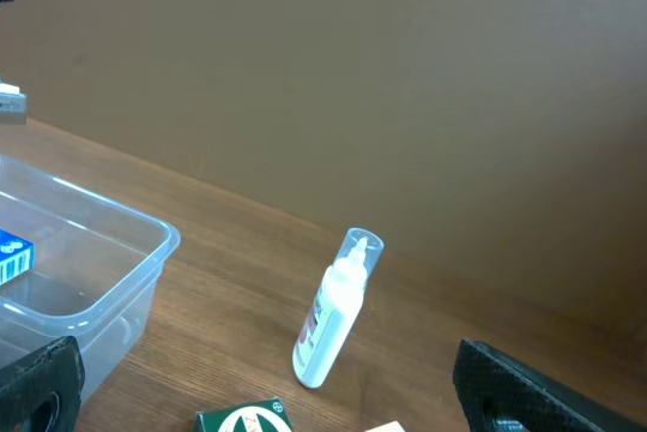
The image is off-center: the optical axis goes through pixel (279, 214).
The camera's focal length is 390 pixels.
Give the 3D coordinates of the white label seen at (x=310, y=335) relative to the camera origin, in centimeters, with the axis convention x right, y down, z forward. (2.6, 10.0, 32.3)
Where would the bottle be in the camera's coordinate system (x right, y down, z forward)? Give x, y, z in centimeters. (4.3, 7.4, 29.7)
